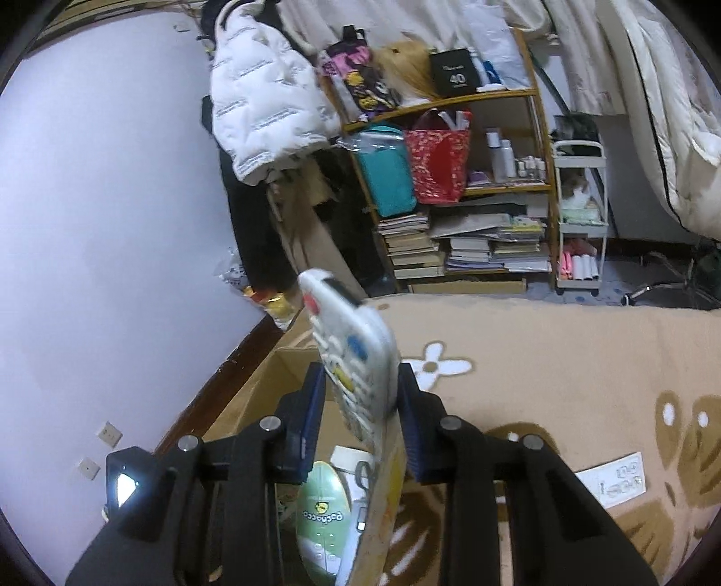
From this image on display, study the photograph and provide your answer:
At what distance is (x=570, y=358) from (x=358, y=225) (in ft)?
3.220

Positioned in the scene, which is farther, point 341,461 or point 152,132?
point 152,132

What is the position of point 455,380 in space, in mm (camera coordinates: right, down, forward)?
(118, 101, 320)

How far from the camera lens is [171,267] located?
91.5 centimetres

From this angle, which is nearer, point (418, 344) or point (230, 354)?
point (418, 344)

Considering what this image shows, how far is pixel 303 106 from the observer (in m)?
0.631

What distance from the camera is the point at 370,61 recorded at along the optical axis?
0.697m

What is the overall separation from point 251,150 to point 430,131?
512mm

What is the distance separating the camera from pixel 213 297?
1080mm

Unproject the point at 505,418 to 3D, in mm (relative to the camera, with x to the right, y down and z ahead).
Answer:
(159, 131, 255)

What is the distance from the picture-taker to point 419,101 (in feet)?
2.413

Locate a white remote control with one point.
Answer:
(356, 356)

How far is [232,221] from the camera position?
95.7cm

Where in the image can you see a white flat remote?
(613, 482)

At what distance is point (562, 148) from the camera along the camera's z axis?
60.2 cm

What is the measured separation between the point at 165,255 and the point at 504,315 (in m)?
1.126

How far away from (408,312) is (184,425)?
1.085 metres

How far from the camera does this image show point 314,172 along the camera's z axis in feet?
3.179

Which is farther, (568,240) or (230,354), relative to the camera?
(230,354)
